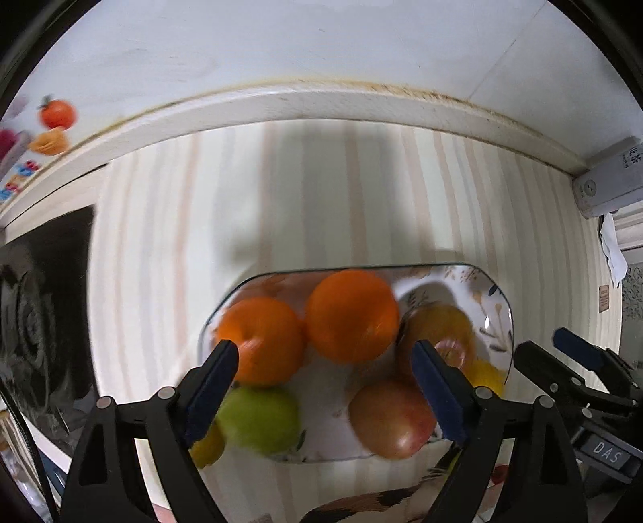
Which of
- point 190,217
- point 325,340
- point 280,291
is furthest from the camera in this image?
point 190,217

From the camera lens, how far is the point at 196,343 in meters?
0.192

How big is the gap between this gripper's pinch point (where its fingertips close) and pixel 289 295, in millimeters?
59

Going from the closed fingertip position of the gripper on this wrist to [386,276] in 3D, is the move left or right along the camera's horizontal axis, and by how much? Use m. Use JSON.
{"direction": "right", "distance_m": 0.048}

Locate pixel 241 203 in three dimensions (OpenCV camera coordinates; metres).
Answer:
(-0.073, -0.062, 0.205)

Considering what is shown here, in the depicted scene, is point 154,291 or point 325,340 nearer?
point 325,340

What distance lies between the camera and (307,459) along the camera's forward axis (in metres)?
0.160

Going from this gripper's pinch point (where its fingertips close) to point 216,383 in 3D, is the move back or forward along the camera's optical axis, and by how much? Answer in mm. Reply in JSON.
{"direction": "back", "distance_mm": 47}

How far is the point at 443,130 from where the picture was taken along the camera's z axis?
0.744ft

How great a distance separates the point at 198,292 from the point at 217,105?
6.96 inches

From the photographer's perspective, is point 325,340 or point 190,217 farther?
point 190,217

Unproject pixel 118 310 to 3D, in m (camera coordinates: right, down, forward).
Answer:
(-0.212, 0.038, 0.188)

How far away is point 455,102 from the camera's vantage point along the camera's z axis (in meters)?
0.185

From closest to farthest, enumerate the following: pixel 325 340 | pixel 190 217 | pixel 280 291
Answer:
pixel 325 340 → pixel 280 291 → pixel 190 217

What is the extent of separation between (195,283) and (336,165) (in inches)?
6.58

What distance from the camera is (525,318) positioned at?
212mm

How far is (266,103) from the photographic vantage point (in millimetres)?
187

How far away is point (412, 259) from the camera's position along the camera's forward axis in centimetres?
21.0

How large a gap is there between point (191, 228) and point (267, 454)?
198 mm

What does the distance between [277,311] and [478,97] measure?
0.287 m

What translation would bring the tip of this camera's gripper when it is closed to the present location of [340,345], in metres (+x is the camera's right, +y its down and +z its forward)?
(0.010, 0.008, 0.012)

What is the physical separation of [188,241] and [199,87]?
15.0cm

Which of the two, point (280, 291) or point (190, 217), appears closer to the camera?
point (280, 291)

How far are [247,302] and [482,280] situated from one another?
191 millimetres

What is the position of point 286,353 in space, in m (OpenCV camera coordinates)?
(-0.023, 0.049, 0.145)

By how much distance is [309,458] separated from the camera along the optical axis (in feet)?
0.530

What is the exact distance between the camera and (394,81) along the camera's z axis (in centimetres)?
17.3
